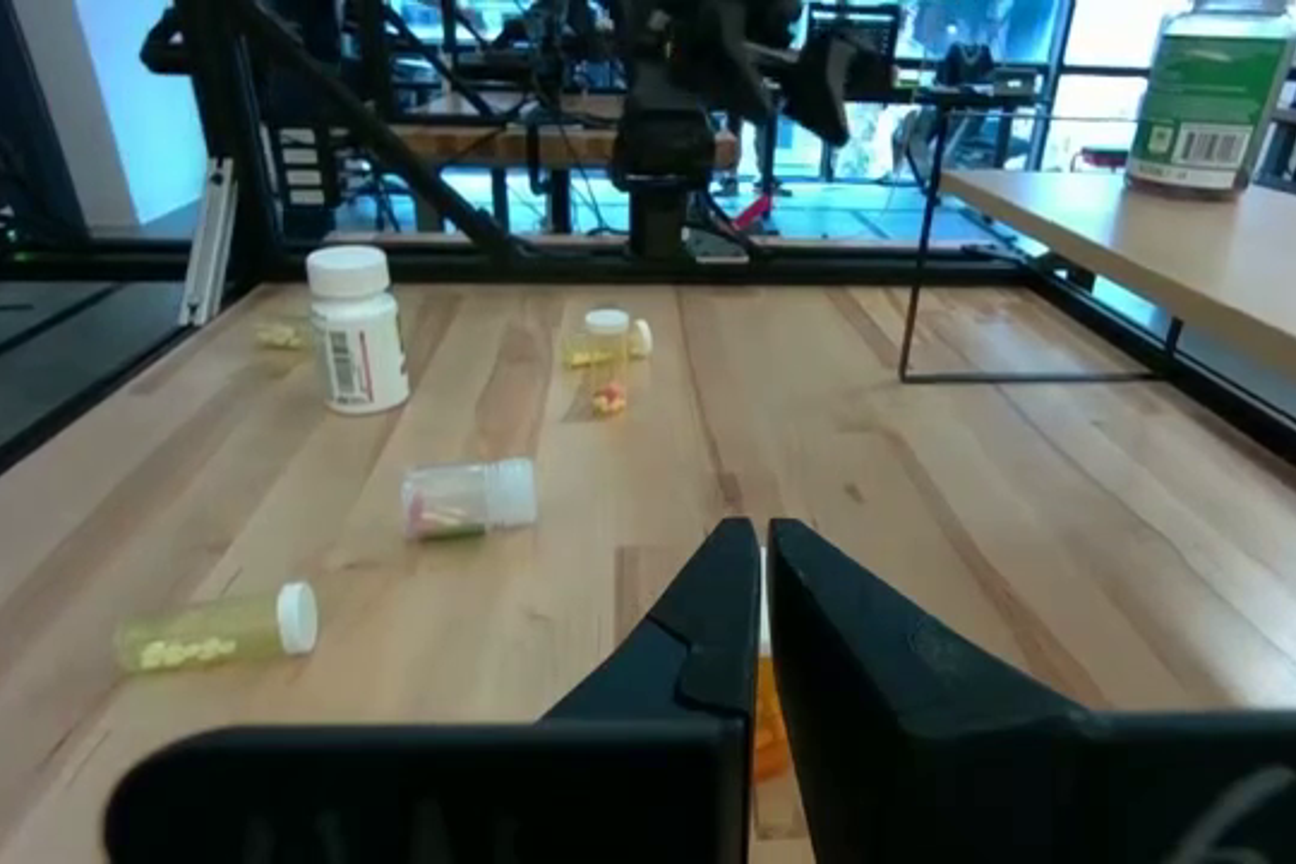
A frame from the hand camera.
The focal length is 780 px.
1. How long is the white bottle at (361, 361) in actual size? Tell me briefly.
101 mm.
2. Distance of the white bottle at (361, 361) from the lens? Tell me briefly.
Approximately 467 mm.
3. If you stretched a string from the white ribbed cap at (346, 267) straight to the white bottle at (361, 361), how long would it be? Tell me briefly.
Around 57 mm.
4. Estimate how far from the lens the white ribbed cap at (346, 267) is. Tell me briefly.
Looks like 446 mm.
